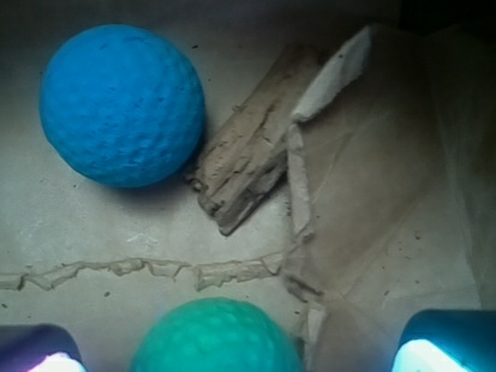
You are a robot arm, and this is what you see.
**Suppose the blue ball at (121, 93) moved straight down the image without any sideways drift. Would it end up in the left half of the frame?**
yes

**For the quickest grab of the blue ball, should the gripper parked at the right or left edge of the picture be used?**
left

